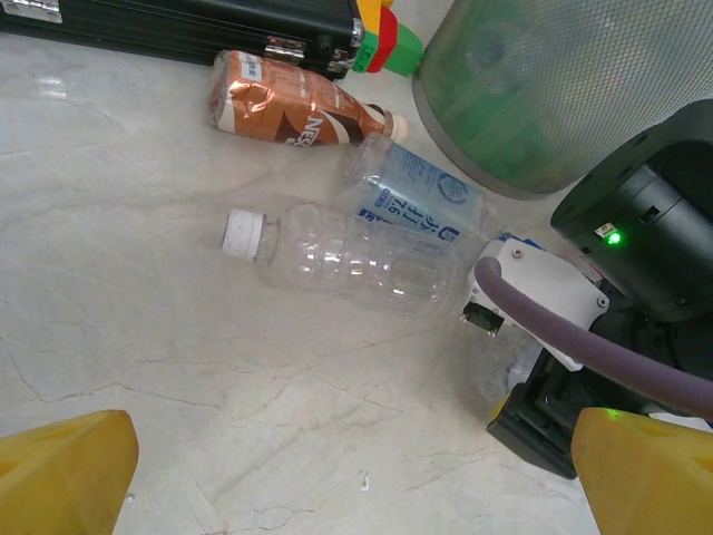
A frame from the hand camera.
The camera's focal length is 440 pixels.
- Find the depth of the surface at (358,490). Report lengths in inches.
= 10.8
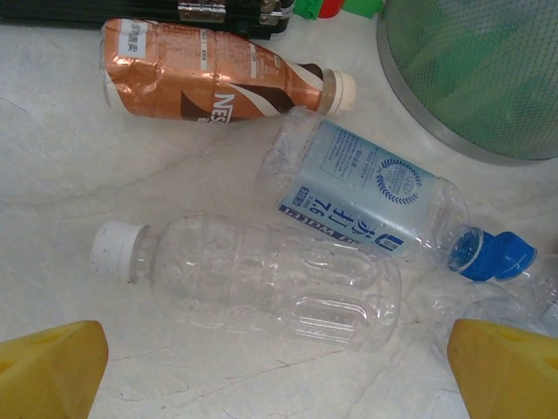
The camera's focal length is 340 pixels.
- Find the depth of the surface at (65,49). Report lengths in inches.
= 9.7
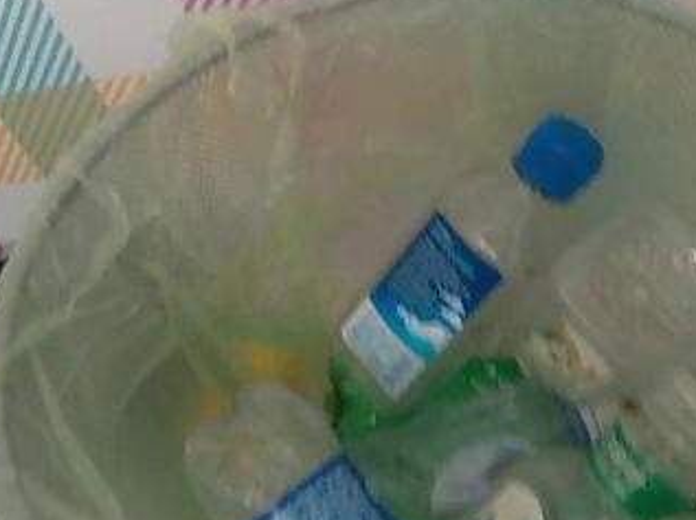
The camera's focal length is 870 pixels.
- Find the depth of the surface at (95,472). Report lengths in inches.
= 11.1
